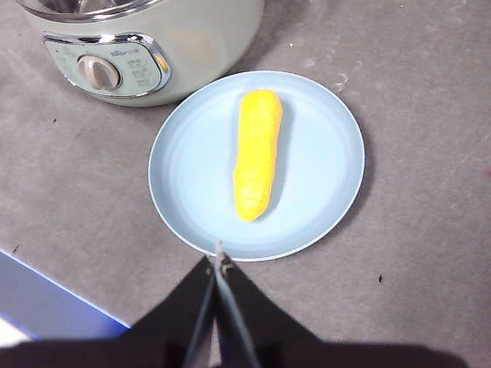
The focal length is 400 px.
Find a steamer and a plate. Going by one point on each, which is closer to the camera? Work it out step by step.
Steamer: at (184, 40), depth ≈ 36.1 cm
Plate: at (184, 162), depth ≈ 40.5 cm
Depths: 36.1 < 40.5
Closer to the camera: steamer
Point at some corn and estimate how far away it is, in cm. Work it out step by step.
Pixel: (257, 152)
Edge pixels: (249, 221), (263, 89)
Apparent size = √((263 - 249)² + (221 - 89)²) = 133 px
True size ≈ 12.9 cm
Depth = focal length · true size / apparent size = 400 · 12.9 / 133 = 38.8 cm
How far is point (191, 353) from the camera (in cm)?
8.2
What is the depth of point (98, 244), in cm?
38.9
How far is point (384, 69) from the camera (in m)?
0.409
